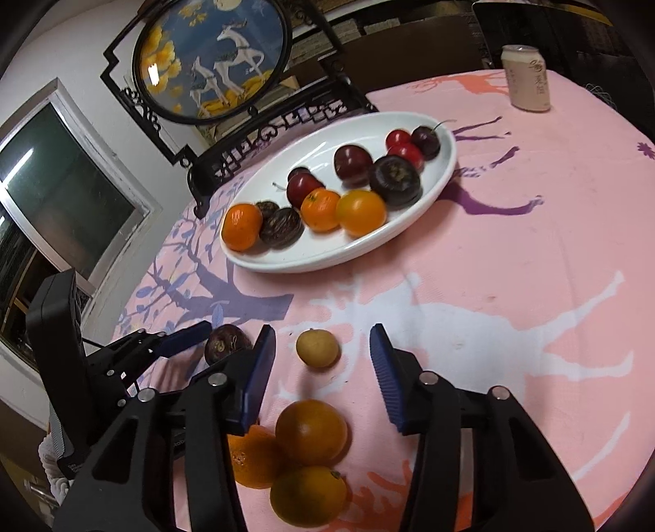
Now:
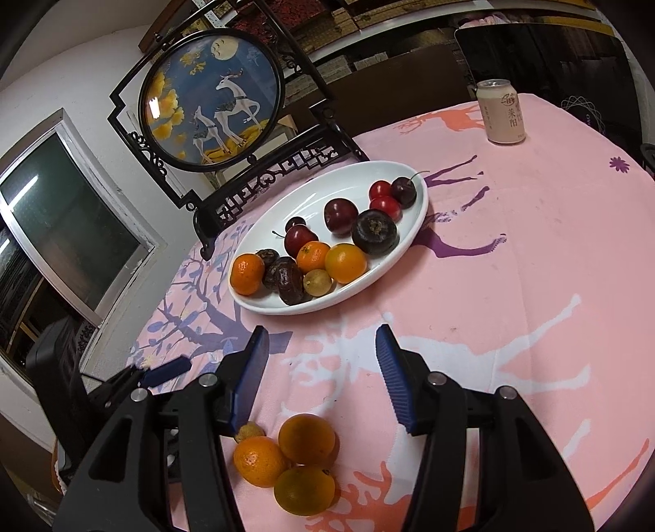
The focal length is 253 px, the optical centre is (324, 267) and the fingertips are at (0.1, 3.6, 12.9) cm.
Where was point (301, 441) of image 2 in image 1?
[304, 437]
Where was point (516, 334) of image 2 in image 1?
[561, 309]
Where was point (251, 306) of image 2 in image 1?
[244, 262]
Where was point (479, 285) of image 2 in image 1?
[517, 248]
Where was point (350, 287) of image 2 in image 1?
[365, 242]
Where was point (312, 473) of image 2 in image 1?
[319, 476]
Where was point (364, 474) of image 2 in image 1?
[381, 475]
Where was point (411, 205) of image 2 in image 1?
[434, 156]
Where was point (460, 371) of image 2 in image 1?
[500, 350]
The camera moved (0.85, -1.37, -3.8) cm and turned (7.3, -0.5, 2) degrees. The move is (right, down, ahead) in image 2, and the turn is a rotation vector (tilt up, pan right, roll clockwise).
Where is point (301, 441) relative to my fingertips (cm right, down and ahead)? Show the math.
Match in image 1: (304, 437)
Lens distortion: too large to triangulate
Depth by eye ≈ 12.5 cm
Right of the camera ≈ -1.4 cm
Down from the camera ≈ 10.5 cm
Offset = (right, down, depth) - fingertips = (-1.4, 10.5, 12.5) - (0.1, 3.6, 12.9) = (-1.5, 6.9, -0.4) cm
If I closed now, would that point be between the fingertips? no
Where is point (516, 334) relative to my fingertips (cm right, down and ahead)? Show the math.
Match in image 1: (561, 309)
Lens distortion: too large to triangulate
Depth by eye ≈ 12.4 cm
Right of the camera ≈ 12.5 cm
Down from the camera ≈ 4.3 cm
Offset = (right, down, depth) - fingertips = (12.5, 4.3, 12.4) - (0.1, 3.6, 12.9) = (12.4, 0.7, -0.5) cm
If I closed now, would that point be between the fingertips? no
